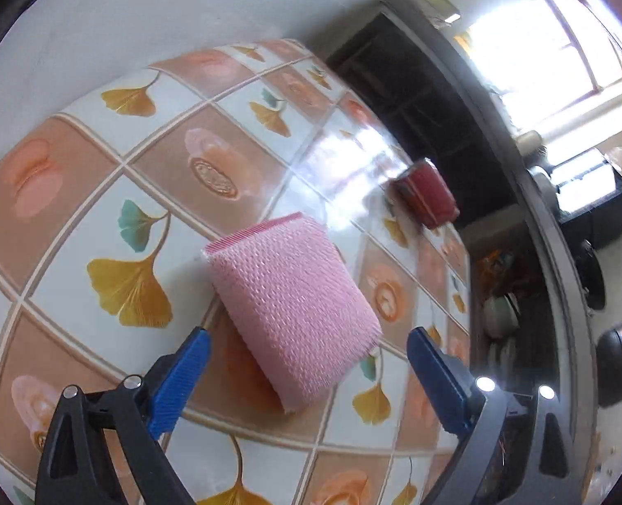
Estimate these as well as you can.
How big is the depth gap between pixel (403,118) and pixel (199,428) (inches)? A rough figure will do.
41in
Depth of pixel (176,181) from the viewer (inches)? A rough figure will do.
6in
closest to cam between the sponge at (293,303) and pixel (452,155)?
the sponge at (293,303)
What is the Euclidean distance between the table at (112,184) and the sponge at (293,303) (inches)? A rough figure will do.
5in
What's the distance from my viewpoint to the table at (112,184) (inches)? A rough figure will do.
4in
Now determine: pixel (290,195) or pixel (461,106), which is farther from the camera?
pixel (461,106)
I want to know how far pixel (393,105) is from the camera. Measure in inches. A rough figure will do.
44in
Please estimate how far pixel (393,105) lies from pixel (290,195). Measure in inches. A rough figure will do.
49in
